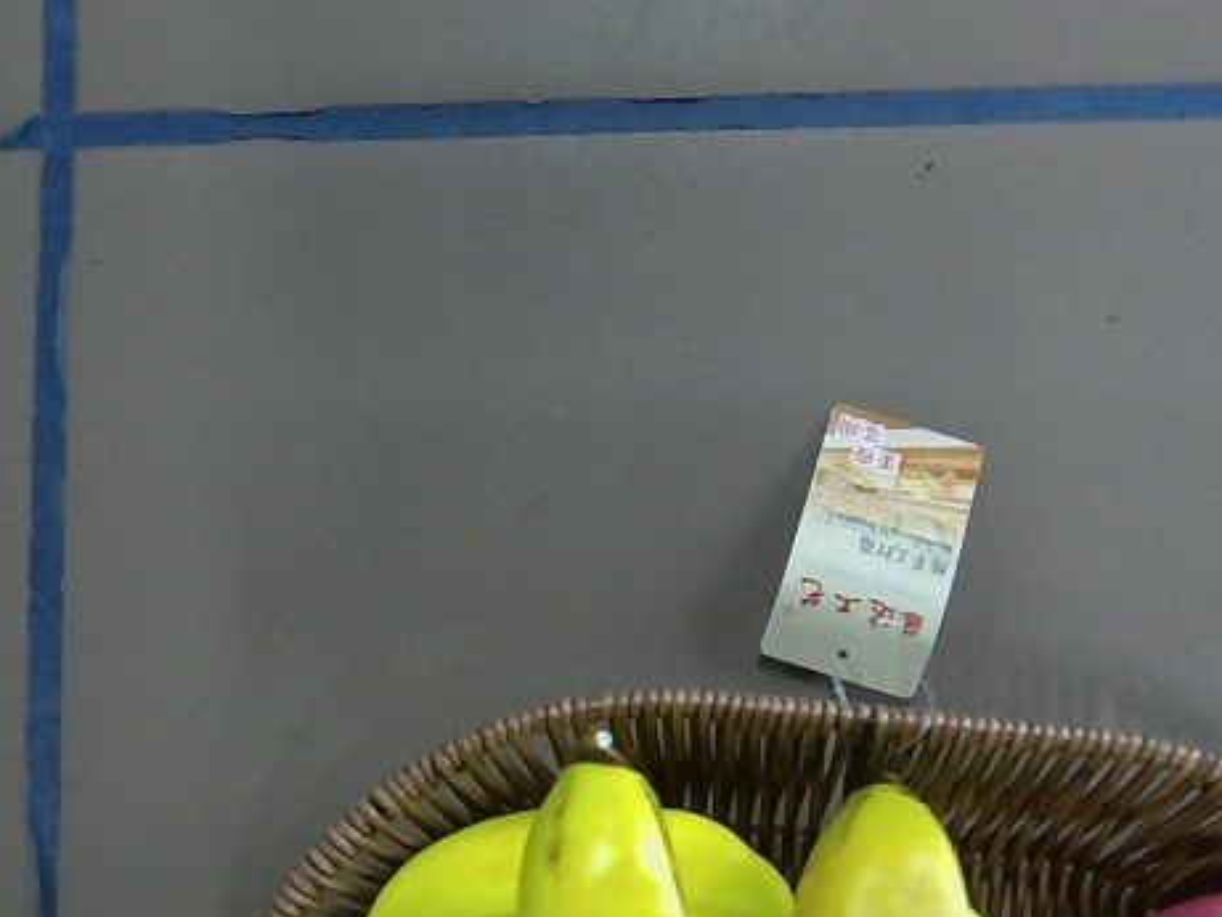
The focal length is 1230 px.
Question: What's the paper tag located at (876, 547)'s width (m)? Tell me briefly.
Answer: The paper tag located at (876, 547): about 0.042 meters.

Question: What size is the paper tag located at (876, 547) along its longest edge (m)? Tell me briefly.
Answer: Probably 0.071 meters.

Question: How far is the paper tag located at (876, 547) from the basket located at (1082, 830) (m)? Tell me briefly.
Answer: Approximately 0.088 meters.

